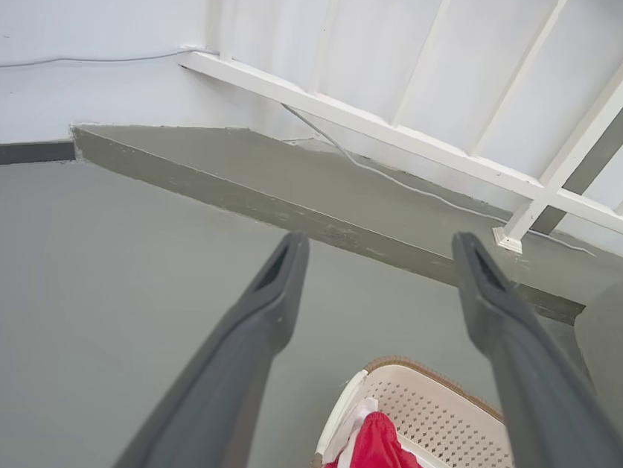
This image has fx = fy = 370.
How far away from the viewer does the basket at (x=438, y=422) sit?
(1) 12 centimetres
(2) 32 centimetres
(3) 20 centimetres
(4) 51 centimetres
4
Along the viewing direction, how far away is the point at (x=592, y=229)?
(1) 475 centimetres
(2) 219 centimetres
(3) 101 centimetres
3
So how far away from us is the point at (x=484, y=57) in this picture?
(1) 40 centimetres
(2) 127 centimetres
(3) 71 centimetres
3
Let me check the distance from the point at (x=193, y=427) to the basket at (x=438, y=422).
(1) 38 centimetres
(2) 55 centimetres
2
How far from the point at (x=71, y=295) is the point at (x=4, y=103)?
(1) 40 centimetres
(2) 8 centimetres
(3) 87 centimetres
(4) 18 centimetres
1
Range to the point at (x=193, y=427)?
(1) 7 centimetres
(2) 3 centimetres
(3) 1 centimetre
1
Is the camera closer to the point at (x=71, y=295) than to the point at (x=30, y=207)?
(1) No
(2) Yes
2
